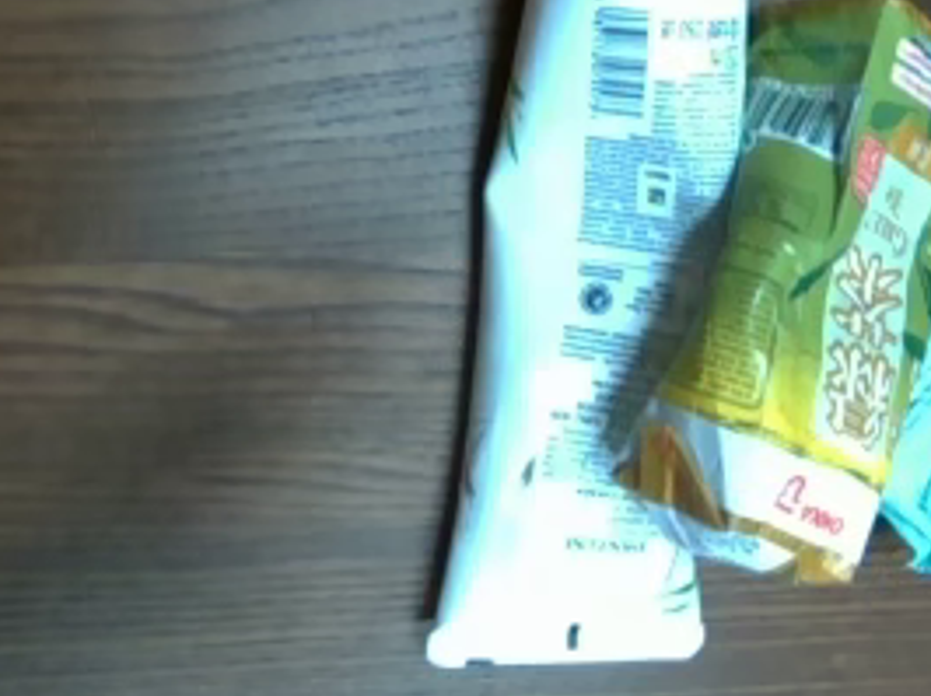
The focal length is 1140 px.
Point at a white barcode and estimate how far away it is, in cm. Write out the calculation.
Location: (621, 22)
Opposite edges: (619, 8), (619, 117)
Size in the image = 117 - 8 = 109 px
Actual size ~ 2.5 cm
Distance from the camera = focal length * actual size / size in the image = 1140 * 2.5 / 109 = 26.1 cm
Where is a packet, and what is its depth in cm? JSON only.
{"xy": [778, 407], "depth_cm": 24.3}
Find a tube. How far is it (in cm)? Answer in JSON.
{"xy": [568, 589], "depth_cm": 28.6}
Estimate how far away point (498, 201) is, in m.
0.281
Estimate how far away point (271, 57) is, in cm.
28.4
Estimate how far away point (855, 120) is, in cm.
25.5
